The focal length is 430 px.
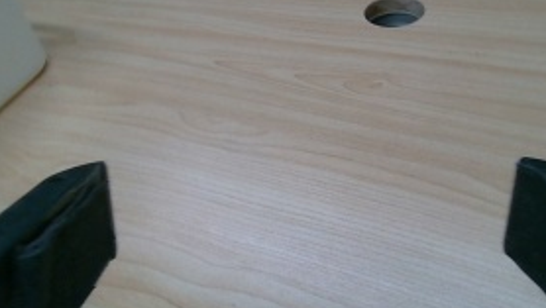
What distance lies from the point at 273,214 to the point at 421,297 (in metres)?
0.089

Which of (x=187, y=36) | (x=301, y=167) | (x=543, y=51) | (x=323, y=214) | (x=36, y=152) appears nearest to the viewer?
(x=323, y=214)

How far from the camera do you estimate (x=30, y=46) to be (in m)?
0.378

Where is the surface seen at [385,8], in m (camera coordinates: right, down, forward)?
(0.100, -0.129, 0.375)

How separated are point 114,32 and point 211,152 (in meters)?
0.218

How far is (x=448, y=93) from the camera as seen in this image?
0.933ft

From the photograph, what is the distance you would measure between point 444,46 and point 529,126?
92 millimetres

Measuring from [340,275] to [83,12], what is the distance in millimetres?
414

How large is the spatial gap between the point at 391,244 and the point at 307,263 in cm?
4.5

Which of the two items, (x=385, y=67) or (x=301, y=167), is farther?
(x=385, y=67)

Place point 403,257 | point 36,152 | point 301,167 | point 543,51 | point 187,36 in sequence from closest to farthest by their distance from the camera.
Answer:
point 403,257 → point 301,167 → point 543,51 → point 36,152 → point 187,36

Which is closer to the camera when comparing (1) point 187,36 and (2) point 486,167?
(2) point 486,167

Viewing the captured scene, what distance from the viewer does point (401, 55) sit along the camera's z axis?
0.318 meters

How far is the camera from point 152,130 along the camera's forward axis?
0.315 meters

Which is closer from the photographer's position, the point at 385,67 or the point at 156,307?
the point at 156,307

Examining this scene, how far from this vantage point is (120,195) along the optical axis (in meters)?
0.279

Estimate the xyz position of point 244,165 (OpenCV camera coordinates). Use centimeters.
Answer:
(-1.8, 0.8, 27.6)

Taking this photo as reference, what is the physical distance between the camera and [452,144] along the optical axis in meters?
0.257

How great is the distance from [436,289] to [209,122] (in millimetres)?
185

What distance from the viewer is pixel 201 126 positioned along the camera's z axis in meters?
0.309

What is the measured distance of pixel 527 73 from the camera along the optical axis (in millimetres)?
283

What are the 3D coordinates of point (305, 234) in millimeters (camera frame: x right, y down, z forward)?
(18, 44, 235)

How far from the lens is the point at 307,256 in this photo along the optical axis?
0.226 m
